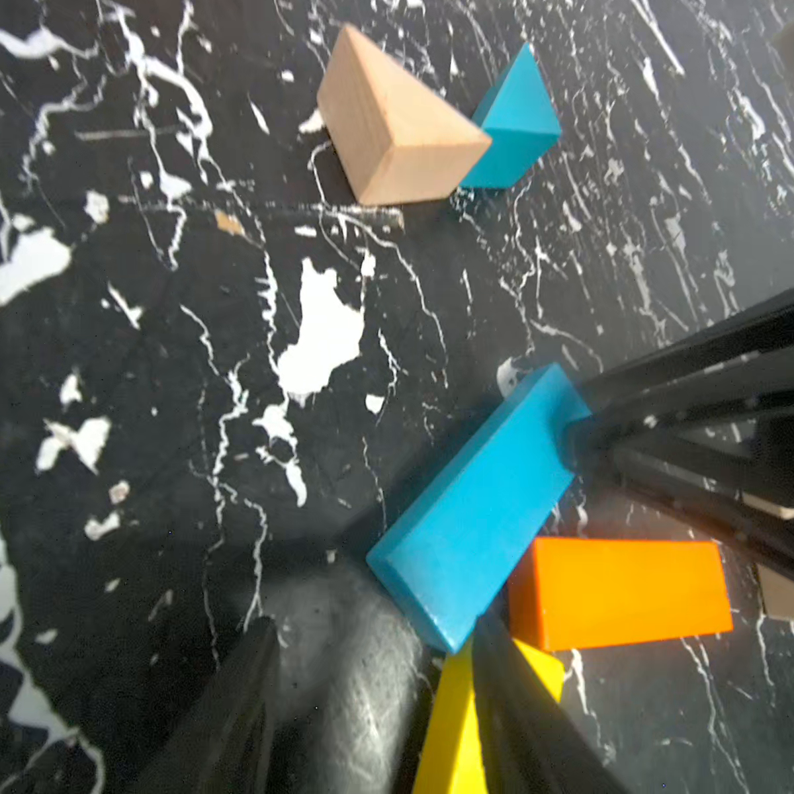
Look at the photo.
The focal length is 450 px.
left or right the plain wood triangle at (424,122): Right.
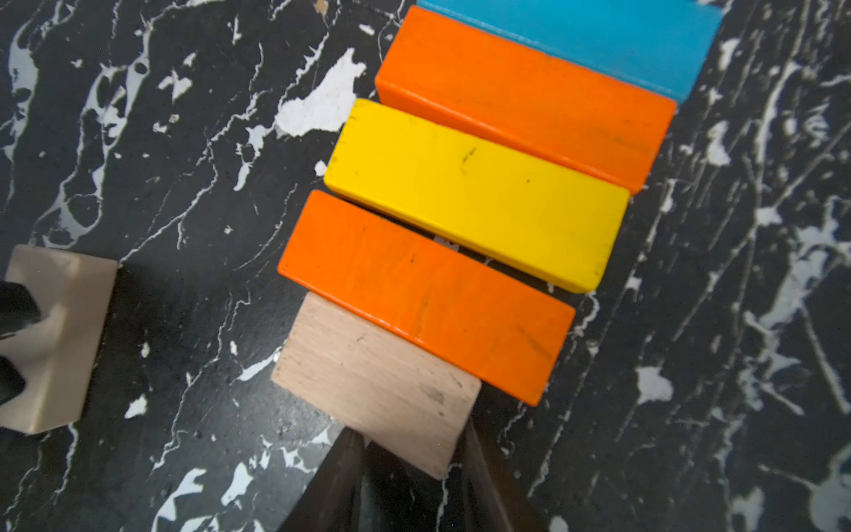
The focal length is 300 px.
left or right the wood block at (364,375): Left.
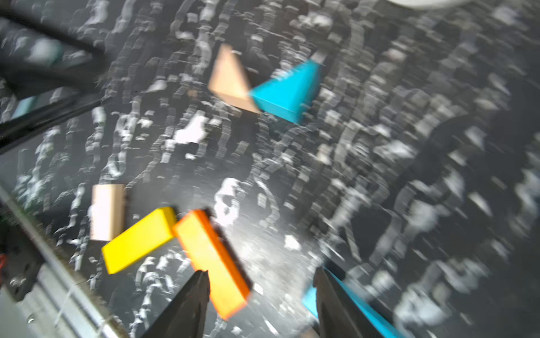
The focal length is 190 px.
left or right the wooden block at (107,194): Left.
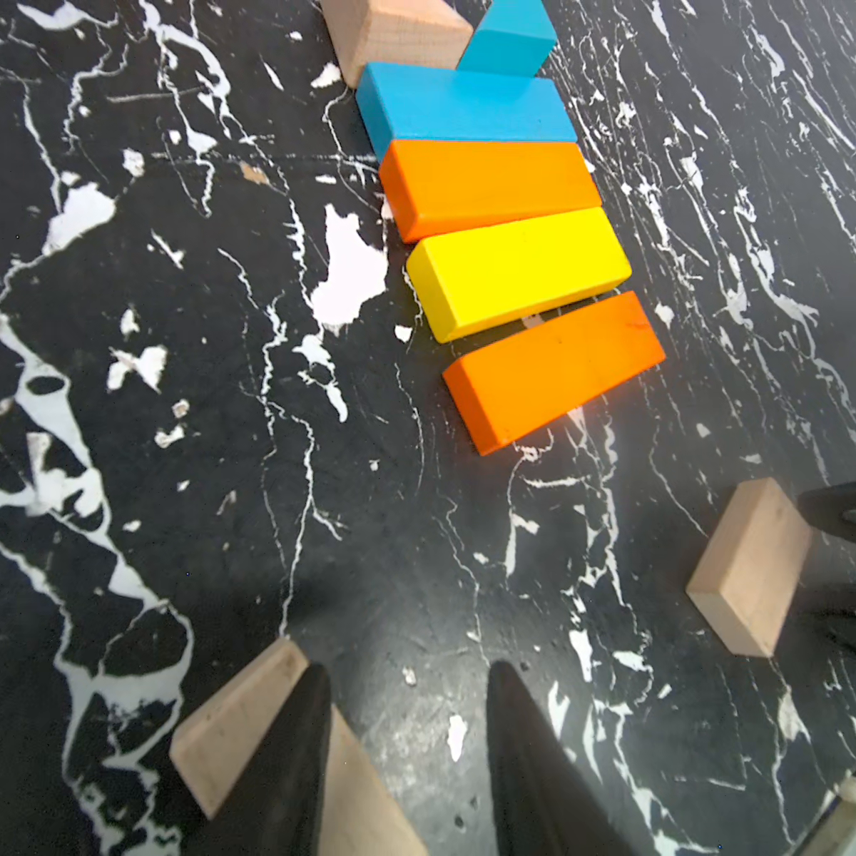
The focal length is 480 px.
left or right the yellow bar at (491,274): Right.
